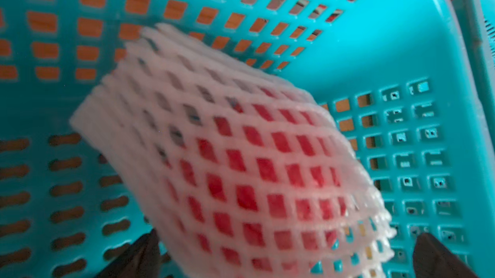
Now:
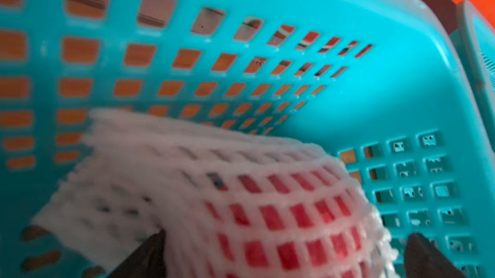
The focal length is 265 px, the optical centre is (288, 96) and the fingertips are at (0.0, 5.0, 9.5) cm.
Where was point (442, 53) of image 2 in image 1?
[435, 0]
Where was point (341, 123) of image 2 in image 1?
[339, 73]
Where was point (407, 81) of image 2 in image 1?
[402, 30]
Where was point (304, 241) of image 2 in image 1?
[283, 164]
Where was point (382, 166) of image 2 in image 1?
[374, 113]
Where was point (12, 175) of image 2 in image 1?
[40, 85]
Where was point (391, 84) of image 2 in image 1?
[386, 32]
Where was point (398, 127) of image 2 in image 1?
[391, 76]
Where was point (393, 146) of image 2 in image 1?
[385, 96]
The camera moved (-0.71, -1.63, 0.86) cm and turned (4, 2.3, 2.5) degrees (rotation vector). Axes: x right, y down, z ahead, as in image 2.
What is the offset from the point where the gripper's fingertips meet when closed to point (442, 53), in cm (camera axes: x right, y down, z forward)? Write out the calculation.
In image 1: (435, 0)
Lens distortion: small, but non-square pixels can throw off triangulation
Depth ≈ 11.5 cm
Right of the camera ≈ 6.7 cm
Down from the camera ≈ -1.7 cm
Offset = (right, down, depth) - fingertips = (6.7, -1.7, 11.5) - (0.0, 5.0, 9.5) = (6.7, -6.7, 2.0) cm
Between the fingers? no
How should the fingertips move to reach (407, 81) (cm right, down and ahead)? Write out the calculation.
In image 1: (402, 30)
Lens distortion: small, but non-square pixels can throw off triangulation
Depth ≈ 12.3 cm
Right of the camera = (x - centre x) * depth / focal length = (407 - 288) * 12.3 / 265 = 5.5 cm
Down from the camera = (y - centre y) * depth / focal length = (81 - 96) * 12.3 / 265 = -0.7 cm
Offset = (right, down, depth) - fingertips = (5.5, -0.7, 12.3) - (0.0, 5.0, 9.5) = (5.5, -5.7, 2.8) cm
Between the fingers? no
